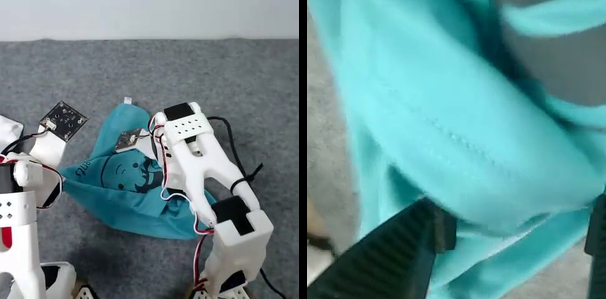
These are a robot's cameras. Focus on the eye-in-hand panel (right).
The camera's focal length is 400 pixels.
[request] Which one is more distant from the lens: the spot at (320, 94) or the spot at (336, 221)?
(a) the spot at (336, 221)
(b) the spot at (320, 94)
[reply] (a) the spot at (336, 221)
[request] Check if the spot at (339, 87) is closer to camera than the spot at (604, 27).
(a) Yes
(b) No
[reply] (b) No
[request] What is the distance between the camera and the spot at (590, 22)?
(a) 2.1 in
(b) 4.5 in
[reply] (b) 4.5 in
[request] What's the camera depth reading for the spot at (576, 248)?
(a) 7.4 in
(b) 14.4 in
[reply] (a) 7.4 in
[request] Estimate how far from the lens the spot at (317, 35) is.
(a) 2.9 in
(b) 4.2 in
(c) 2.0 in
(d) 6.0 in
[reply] (d) 6.0 in
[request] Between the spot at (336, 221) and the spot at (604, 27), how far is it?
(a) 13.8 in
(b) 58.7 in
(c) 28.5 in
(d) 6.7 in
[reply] (d) 6.7 in
